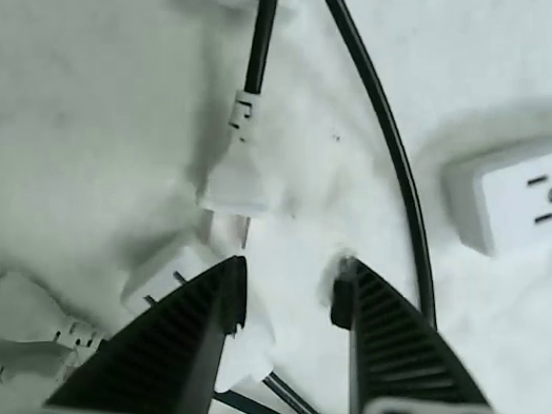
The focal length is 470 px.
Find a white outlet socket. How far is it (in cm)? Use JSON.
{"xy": [521, 197], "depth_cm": 14.3}
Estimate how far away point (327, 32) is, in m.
0.154
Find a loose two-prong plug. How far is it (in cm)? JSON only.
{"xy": [21, 309], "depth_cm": 15.7}
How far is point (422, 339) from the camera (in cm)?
9.7
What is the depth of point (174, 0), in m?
0.151
